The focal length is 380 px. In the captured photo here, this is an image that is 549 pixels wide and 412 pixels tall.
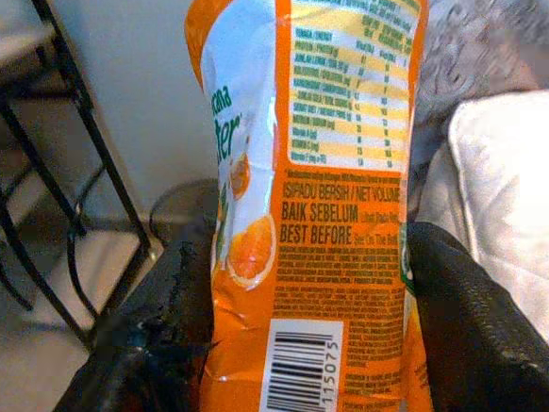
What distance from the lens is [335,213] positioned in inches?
2.76

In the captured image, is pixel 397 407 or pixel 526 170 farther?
pixel 526 170

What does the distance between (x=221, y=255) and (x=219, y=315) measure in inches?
0.43

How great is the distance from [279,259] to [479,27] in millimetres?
544

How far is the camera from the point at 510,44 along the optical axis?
0.488 m

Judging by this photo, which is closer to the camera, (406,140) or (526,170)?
(406,140)

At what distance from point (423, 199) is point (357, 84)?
1.787ft

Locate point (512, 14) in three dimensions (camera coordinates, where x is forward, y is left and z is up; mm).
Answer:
(474, -299, 240)

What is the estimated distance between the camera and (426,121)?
1.759ft

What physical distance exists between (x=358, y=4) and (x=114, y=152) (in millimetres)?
945

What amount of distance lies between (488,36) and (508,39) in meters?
0.027

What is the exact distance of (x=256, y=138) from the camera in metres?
0.072

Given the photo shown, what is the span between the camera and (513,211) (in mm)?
377

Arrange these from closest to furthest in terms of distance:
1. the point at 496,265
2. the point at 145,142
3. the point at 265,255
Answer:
the point at 265,255, the point at 496,265, the point at 145,142

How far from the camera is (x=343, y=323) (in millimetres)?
69

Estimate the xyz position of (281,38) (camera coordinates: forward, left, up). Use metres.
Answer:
(0.071, -0.001, 0.031)

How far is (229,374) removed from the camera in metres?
0.068

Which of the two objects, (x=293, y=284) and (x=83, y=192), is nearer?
(x=293, y=284)

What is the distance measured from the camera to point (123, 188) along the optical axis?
3.062 feet

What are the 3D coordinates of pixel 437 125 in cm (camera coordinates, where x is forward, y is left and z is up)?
(53.7, -23.0, 11.3)

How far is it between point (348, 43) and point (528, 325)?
0.194ft

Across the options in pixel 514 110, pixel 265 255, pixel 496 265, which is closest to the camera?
pixel 265 255

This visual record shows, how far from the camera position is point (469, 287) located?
0.068 m
